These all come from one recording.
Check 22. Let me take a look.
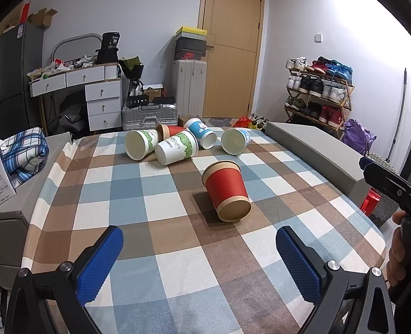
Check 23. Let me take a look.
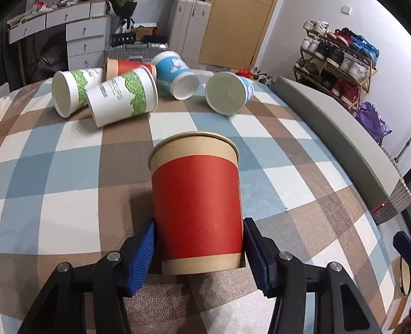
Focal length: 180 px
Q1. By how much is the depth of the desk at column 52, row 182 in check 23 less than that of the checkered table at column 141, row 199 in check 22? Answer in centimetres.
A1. 14.8 cm.

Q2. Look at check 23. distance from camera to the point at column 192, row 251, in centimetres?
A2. About 8.6 cm.

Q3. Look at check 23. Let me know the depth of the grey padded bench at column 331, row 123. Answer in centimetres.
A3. About 33.3 cm.

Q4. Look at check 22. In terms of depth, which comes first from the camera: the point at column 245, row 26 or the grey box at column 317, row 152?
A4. The grey box at column 317, row 152.

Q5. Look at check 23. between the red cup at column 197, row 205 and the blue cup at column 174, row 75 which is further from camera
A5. The blue cup.

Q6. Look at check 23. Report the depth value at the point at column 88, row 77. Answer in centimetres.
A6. About 21.3 cm.

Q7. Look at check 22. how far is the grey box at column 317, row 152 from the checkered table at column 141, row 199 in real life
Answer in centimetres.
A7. About 49.7 cm.

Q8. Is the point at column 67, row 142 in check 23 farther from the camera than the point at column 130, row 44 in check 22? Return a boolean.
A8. False

